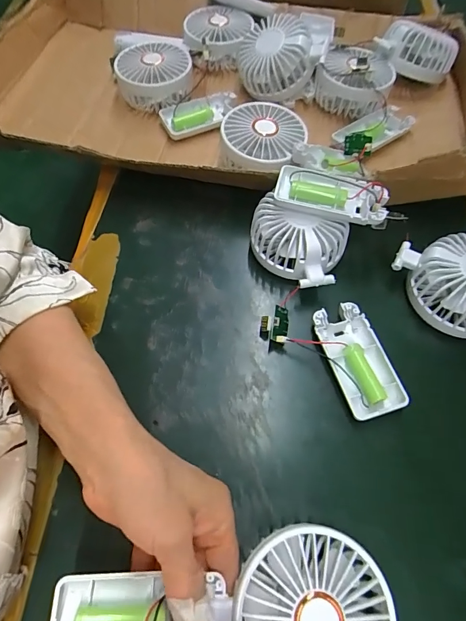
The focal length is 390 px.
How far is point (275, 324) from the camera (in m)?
0.316
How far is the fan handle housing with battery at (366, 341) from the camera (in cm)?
31.6
